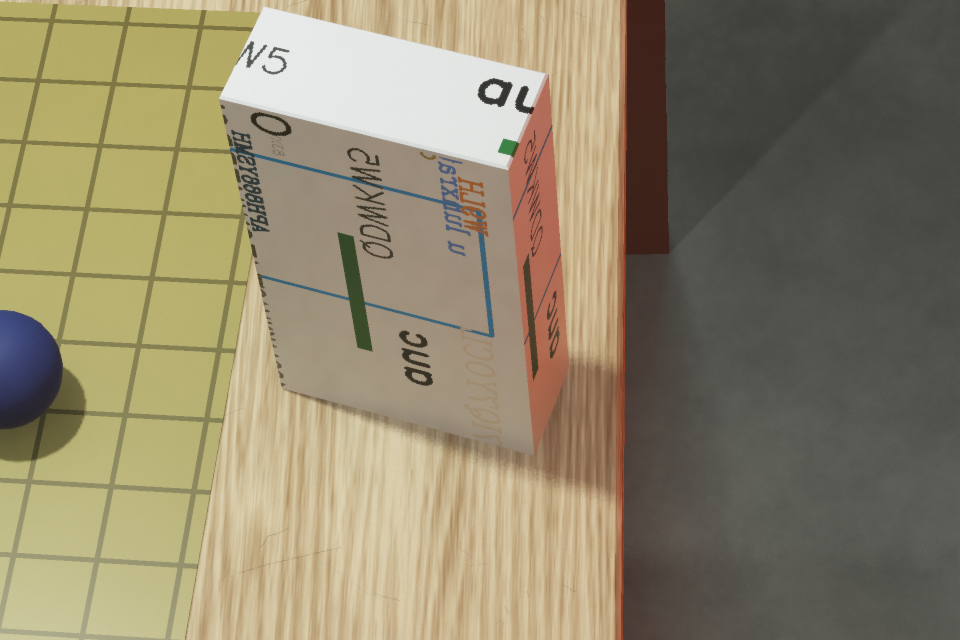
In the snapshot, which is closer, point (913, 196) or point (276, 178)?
point (276, 178)

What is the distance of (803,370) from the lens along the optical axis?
1.792 m

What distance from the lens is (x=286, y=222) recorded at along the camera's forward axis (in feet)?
3.116

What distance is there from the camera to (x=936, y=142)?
73.88 inches

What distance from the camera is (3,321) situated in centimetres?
101.5

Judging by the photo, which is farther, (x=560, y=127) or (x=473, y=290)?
(x=560, y=127)

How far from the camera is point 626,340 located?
71.30 inches

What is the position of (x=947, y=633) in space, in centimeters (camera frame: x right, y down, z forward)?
(25.8, 17.3, 169.2)

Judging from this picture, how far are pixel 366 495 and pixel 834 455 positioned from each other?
30.81 inches

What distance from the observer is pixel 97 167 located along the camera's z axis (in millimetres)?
1095

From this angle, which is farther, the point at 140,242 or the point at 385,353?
the point at 140,242

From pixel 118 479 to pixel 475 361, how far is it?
13.3 cm

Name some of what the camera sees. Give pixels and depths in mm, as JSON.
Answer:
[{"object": "box", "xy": [402, 226], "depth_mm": 929}]

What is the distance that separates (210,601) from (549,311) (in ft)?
0.476

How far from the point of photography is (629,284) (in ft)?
6.013

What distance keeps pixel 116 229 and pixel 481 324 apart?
0.179 m

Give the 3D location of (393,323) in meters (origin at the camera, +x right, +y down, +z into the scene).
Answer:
(-0.028, 0.001, 0.978)

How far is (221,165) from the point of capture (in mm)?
1093
